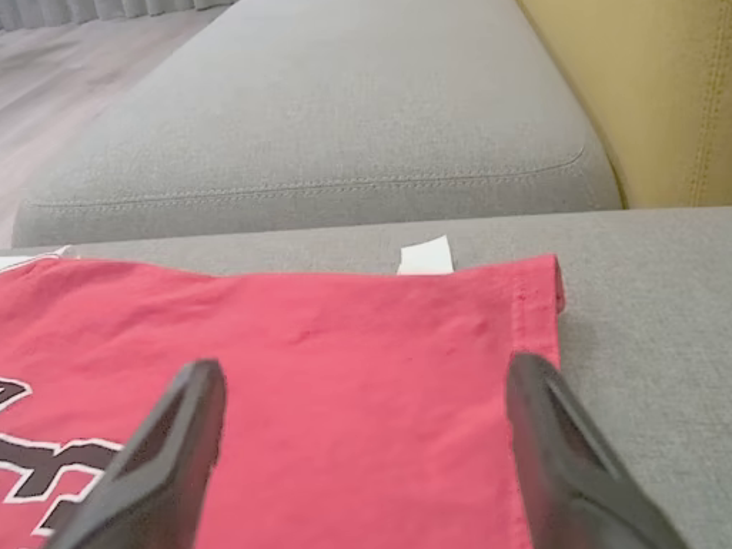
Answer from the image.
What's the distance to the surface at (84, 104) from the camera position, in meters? roughly 2.263 m
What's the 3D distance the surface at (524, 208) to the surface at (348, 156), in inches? roughly 6.1 in
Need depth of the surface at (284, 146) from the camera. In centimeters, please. roughly 63.2 cm
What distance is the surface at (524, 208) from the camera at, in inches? roughly 23.0 in
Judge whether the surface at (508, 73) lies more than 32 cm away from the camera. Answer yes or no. yes
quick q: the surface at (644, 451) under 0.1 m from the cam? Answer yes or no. no
